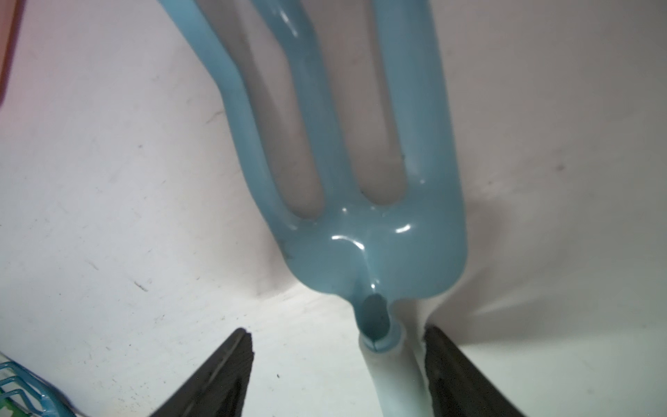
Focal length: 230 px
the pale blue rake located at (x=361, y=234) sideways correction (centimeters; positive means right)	+0.8
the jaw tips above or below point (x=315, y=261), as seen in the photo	below
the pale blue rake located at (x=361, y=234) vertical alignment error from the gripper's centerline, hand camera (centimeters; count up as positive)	+4.6
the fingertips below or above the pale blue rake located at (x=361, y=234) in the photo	below
